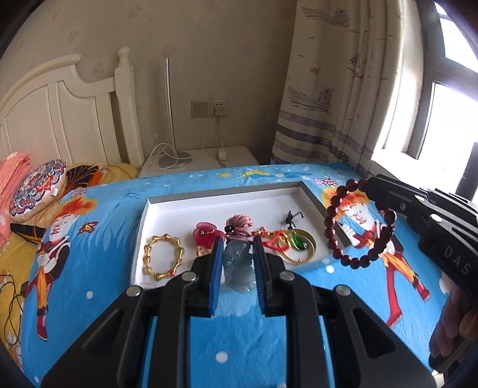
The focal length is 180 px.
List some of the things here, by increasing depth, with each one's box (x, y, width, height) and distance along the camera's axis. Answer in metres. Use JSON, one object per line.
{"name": "gold bangle", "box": [143, 234, 41, 47], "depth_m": 0.212}
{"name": "red hair clip", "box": [192, 222, 33, 28], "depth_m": 0.249}
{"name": "red string bracelet", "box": [251, 227, 39, 25], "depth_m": 0.251}
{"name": "gold bangle", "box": [276, 229, 40, 36], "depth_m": 0.254}
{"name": "green pendant", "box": [290, 232, 18, 19], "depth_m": 0.261}
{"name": "white tray", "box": [131, 182, 219, 107], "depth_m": 0.336}

